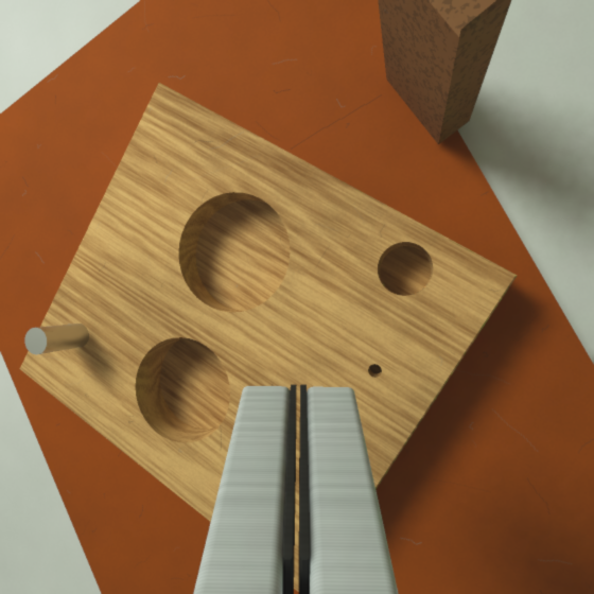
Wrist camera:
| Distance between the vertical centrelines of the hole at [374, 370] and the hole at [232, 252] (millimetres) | 63 millimeters |
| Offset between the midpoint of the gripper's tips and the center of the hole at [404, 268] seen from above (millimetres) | 41 millimeters |
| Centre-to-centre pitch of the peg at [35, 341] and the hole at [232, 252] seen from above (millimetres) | 71 millimeters |
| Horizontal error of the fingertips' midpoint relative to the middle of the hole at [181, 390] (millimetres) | 58 millimeters |
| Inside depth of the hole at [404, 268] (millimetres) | 13 millimeters |
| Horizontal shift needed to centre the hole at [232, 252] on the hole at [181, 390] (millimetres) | 53 millimeters |
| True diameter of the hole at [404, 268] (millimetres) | 17 millimeters |
